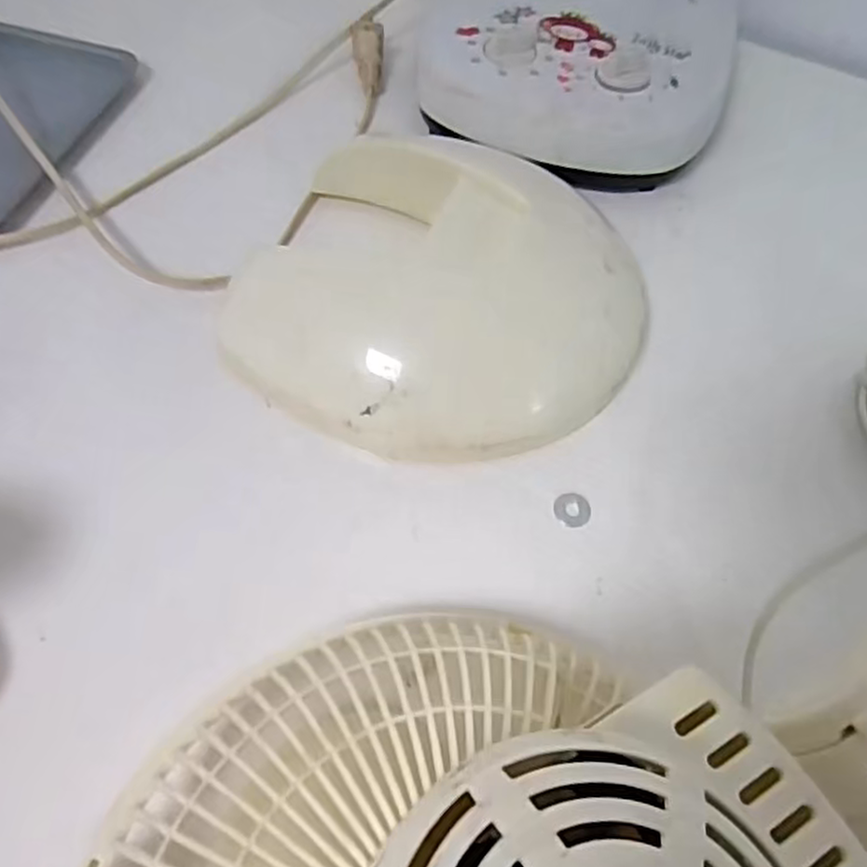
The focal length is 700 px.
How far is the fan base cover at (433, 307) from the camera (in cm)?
33.3
